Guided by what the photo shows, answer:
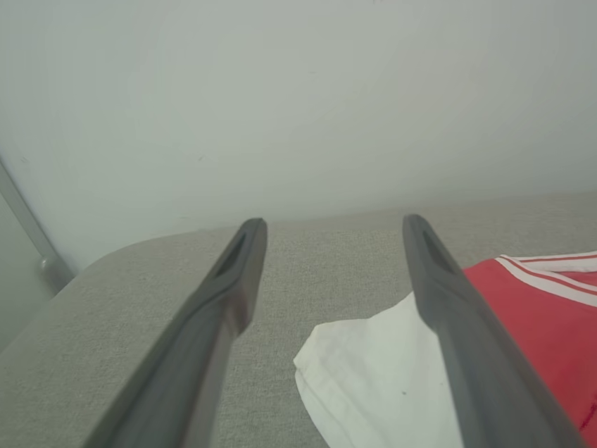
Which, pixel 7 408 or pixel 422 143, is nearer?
pixel 7 408

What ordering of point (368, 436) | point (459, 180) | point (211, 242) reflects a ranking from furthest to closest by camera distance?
point (459, 180) > point (211, 242) > point (368, 436)

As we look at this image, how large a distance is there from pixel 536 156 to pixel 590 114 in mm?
107

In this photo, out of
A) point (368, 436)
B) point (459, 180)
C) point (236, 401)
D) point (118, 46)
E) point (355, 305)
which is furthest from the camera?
point (459, 180)

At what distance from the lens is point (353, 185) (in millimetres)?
602

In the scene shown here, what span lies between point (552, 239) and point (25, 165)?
784 mm

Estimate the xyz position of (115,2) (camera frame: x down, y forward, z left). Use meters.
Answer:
(-0.300, 0.481, 0.247)

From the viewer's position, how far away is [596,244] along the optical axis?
0.292 m

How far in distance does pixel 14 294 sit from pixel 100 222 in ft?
0.571

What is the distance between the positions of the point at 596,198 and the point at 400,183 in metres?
0.293

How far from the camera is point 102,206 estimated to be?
66.7 cm

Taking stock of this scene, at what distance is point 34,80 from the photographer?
548mm

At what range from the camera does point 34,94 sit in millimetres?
559

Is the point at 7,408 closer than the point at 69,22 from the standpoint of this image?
Yes

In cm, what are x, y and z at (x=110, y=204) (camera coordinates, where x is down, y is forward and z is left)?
(-3.6, 66.5, 33.1)

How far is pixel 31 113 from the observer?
22.73 inches

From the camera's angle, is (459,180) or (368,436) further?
(459,180)

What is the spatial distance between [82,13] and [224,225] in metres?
0.378

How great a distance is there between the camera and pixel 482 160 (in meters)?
0.555

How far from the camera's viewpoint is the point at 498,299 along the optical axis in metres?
0.260

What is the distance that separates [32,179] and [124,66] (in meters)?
0.280

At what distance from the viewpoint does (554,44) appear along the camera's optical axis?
0.446 m

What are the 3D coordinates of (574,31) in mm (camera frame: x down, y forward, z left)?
(-286, 434, -407)
